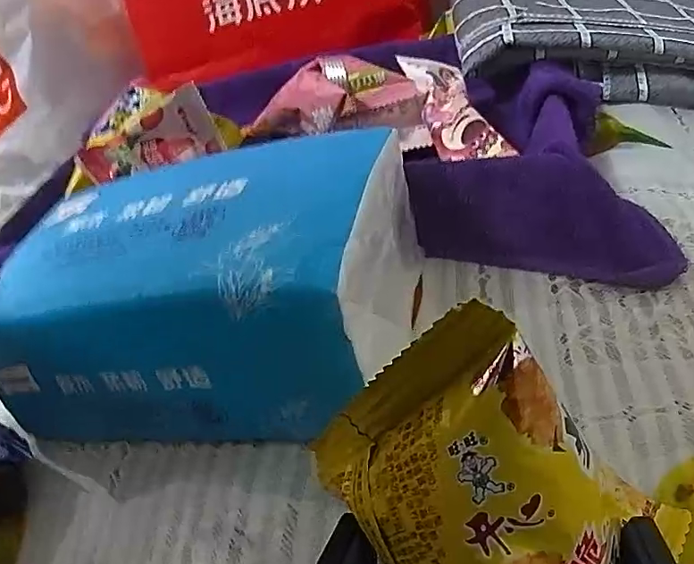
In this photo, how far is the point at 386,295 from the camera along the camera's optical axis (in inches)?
6.25

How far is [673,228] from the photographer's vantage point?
0.194 meters

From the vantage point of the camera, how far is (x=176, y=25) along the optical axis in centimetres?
39.5

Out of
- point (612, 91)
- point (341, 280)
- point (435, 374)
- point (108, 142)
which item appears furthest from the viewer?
point (612, 91)

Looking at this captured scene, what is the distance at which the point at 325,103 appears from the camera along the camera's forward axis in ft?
0.849

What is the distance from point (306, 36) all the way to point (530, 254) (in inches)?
11.15

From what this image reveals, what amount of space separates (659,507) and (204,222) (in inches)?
5.50

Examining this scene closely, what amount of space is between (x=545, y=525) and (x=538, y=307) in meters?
0.105

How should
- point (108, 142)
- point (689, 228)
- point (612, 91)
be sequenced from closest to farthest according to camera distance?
point (689, 228) → point (108, 142) → point (612, 91)

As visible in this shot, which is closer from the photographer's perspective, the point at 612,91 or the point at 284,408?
the point at 284,408

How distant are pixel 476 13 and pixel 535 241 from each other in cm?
20.3

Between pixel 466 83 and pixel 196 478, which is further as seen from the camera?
pixel 466 83

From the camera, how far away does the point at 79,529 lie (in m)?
0.155

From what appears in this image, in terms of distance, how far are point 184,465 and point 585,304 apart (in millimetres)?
142

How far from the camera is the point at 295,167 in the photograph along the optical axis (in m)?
0.165

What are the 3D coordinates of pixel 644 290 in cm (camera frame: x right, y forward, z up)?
(10.1, 16.9, -0.1)

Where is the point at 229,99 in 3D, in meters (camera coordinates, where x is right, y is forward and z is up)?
(-0.096, 0.404, 0.140)

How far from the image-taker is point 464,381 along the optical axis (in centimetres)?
9.2

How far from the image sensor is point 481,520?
0.084 m

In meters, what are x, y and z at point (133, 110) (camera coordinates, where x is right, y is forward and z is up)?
(-0.127, 0.291, 0.101)

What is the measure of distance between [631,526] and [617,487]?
0.034 ft

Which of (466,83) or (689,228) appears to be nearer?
(689,228)

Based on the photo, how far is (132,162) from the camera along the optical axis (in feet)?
0.839
